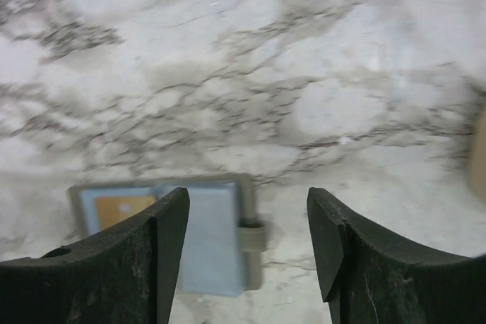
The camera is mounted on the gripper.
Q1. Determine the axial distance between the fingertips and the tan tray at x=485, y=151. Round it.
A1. approx. 0.05 meters

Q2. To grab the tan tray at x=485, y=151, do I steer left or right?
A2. right

